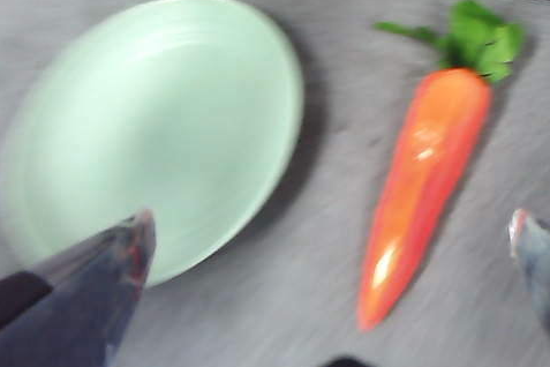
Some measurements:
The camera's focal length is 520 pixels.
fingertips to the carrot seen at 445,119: 149 mm
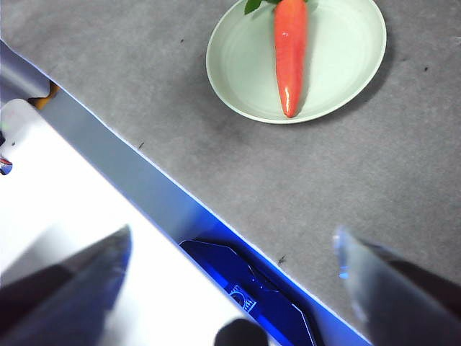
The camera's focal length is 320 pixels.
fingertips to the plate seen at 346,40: 319 mm
